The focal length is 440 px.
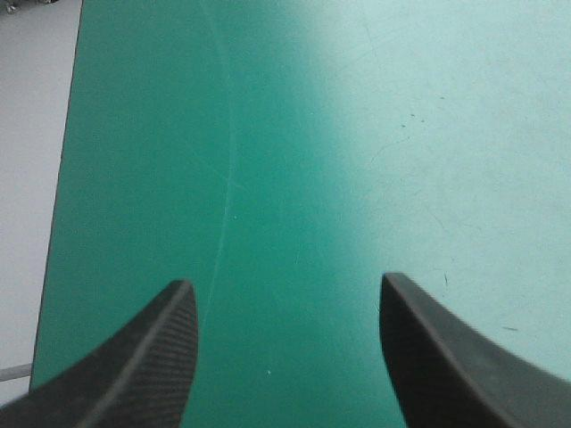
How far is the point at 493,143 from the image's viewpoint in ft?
1.20

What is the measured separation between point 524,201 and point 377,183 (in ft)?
0.36

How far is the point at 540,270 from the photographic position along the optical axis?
31.4 centimetres

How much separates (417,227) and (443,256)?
1.16 inches

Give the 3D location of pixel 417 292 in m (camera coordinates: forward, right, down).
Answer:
(0.103, 0.031, 0.023)

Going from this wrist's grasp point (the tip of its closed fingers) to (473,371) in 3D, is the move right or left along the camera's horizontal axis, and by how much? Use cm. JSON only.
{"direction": "right", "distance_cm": 2.9}

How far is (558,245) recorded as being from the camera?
31.8cm

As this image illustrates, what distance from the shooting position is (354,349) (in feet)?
1.06

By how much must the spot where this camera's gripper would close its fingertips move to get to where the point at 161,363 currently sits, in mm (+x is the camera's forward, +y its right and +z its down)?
(-29, -26, 4)

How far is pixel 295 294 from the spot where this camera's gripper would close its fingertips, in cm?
23.8

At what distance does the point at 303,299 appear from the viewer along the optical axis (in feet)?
1.14

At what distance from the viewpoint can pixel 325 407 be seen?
312mm

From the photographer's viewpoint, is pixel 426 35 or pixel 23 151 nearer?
pixel 426 35

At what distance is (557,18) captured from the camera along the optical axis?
40.1cm

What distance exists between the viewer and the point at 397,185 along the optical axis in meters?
0.37

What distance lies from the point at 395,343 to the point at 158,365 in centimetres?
5.4

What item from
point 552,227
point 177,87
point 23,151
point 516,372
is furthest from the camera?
point 23,151

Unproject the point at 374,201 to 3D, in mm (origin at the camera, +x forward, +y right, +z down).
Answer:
(369, 77, 8)

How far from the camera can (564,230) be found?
1.056ft

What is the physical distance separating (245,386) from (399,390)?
25.5 centimetres

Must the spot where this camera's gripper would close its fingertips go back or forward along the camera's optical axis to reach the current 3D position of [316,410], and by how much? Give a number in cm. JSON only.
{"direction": "forward", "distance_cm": 19.2}

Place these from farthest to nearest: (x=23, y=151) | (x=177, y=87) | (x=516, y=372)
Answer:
(x=23, y=151) → (x=177, y=87) → (x=516, y=372)

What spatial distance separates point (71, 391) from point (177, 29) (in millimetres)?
518

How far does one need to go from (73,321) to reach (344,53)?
0.36 m

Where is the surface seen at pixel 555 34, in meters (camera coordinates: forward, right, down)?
(0.394, 0.242, -0.140)

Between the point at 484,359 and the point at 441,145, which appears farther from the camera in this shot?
the point at 441,145

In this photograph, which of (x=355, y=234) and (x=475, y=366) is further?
(x=355, y=234)
